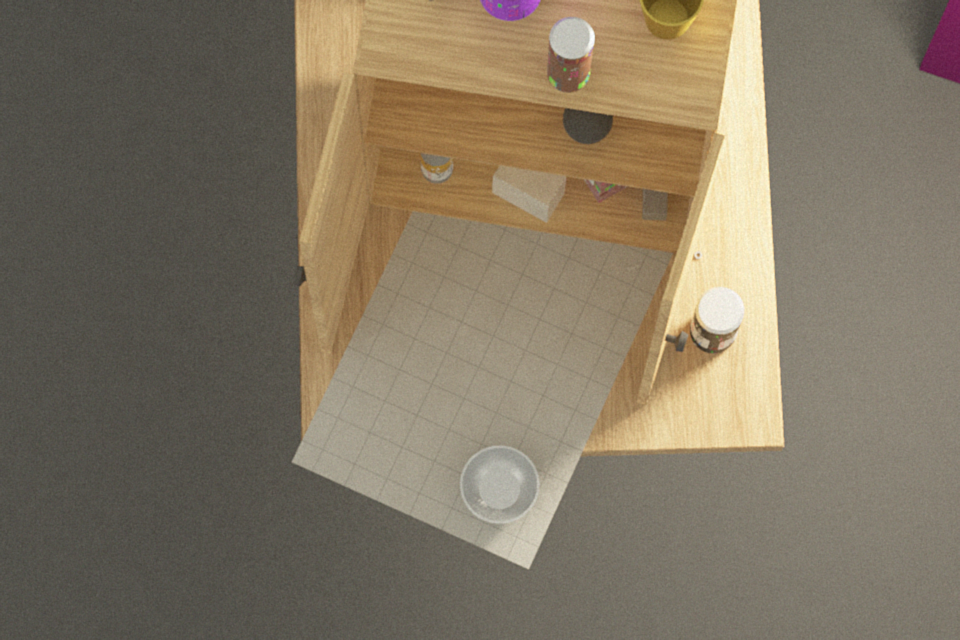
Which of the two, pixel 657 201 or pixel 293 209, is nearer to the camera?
pixel 657 201

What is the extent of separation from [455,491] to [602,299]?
1.130 feet

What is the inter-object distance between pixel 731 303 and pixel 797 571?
3.186 feet

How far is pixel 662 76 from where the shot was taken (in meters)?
3.69

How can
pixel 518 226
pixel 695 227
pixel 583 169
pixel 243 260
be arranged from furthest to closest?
pixel 243 260 > pixel 518 226 > pixel 583 169 > pixel 695 227

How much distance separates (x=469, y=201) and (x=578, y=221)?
157 millimetres

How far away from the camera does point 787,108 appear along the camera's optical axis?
16.813 ft

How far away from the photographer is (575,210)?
4.23 meters

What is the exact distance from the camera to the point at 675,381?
4173 mm

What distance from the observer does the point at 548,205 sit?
414.6cm

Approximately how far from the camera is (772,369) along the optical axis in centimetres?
417.8

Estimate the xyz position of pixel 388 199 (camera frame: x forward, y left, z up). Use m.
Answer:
(4.232, 0.130, 0.171)

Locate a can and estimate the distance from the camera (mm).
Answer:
(716, 320), 4069 mm

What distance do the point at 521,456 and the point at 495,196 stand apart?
38.4 centimetres

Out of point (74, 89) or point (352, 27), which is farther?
point (74, 89)

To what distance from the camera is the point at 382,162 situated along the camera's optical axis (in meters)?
4.25

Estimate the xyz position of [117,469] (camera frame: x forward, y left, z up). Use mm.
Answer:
(4961, 603, -249)

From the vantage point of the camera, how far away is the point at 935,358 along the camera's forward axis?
5.01 m

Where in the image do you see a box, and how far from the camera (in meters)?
[529, 190], 4.151 meters
